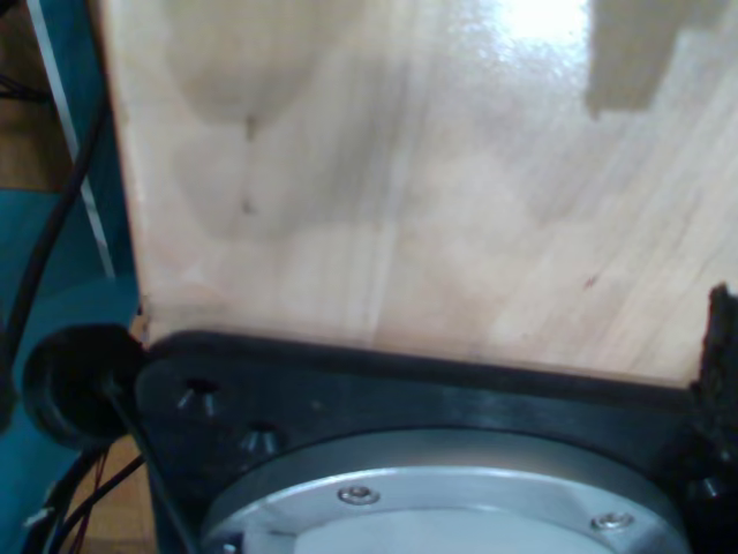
i need the depth for the pale wooden board at (404, 172)
(in cm) A rough figure will do.
10
how far away is the pale wooden board at (404, 172) from the point at (490, 290)
(in cm) A rough figure will do.
3
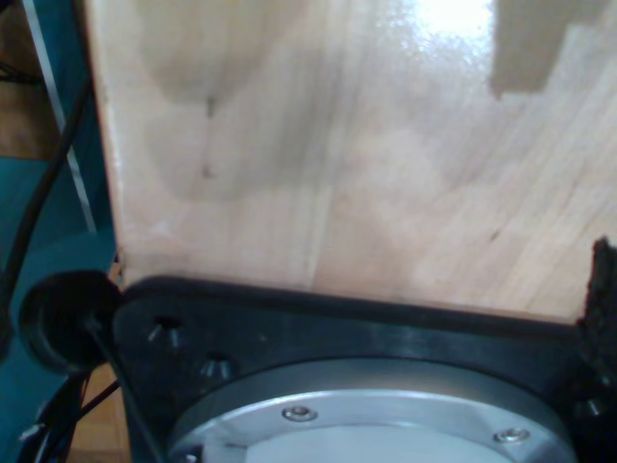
i need the depth for the black-and-silver round mounting plate at (366, 395)
(in cm) A rough figure will do.
14
how far away is the glossy blond wood board at (337, 145) from the black-and-silver round mounting plate at (366, 395)
(in cm) A rough figure will do.
6
